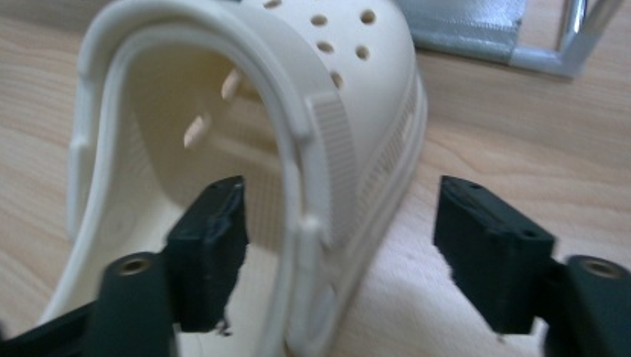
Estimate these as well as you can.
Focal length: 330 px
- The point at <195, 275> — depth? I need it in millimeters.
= 67
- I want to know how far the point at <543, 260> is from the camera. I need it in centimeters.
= 6.6
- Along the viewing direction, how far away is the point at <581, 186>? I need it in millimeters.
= 156
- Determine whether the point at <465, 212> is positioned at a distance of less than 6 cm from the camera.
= No.
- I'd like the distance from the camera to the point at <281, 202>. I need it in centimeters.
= 17.3
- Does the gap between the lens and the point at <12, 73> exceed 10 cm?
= Yes.
